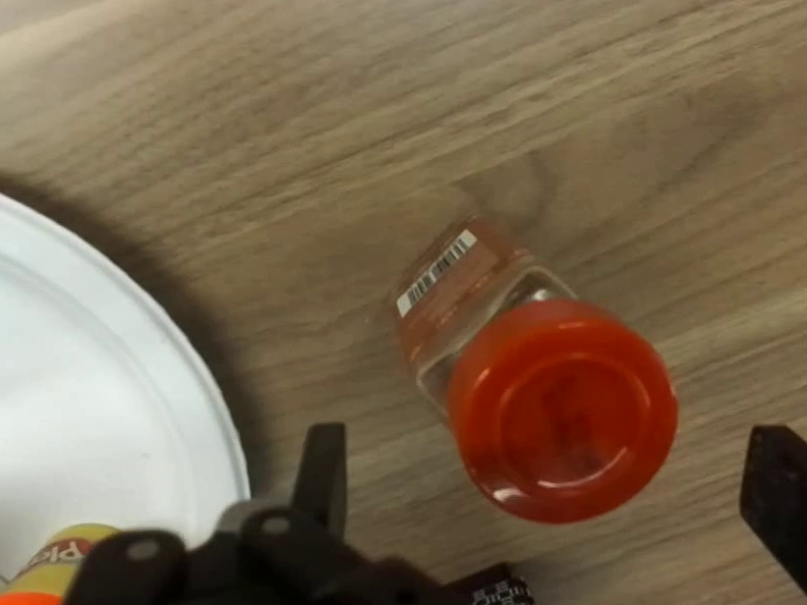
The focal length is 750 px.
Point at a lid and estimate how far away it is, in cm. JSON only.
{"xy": [560, 382], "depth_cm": 14.1}
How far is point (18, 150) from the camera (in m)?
0.22
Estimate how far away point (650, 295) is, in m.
0.25
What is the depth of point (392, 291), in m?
0.24
